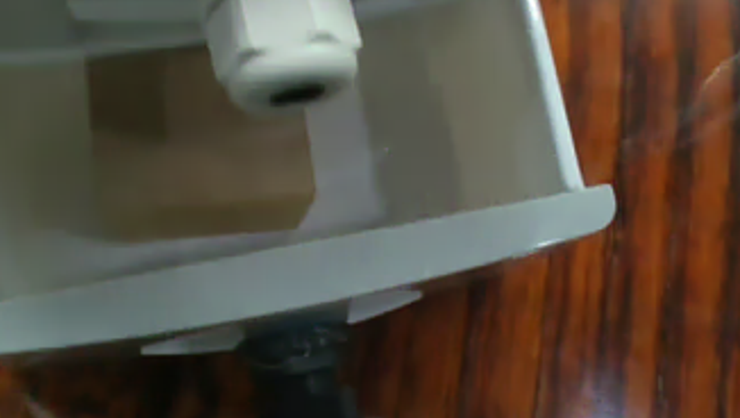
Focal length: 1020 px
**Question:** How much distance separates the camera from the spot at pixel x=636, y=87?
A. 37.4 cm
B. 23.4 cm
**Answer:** A. 37.4 cm

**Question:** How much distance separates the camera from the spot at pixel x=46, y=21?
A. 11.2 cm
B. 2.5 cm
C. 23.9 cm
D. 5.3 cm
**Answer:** C. 23.9 cm

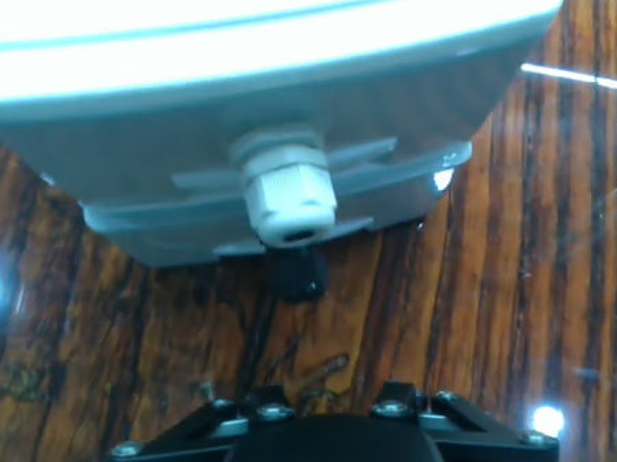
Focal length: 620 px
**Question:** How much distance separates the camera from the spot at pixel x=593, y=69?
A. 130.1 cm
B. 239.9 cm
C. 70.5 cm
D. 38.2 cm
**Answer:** D. 38.2 cm

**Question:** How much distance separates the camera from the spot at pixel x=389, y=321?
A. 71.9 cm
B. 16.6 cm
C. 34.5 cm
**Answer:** C. 34.5 cm

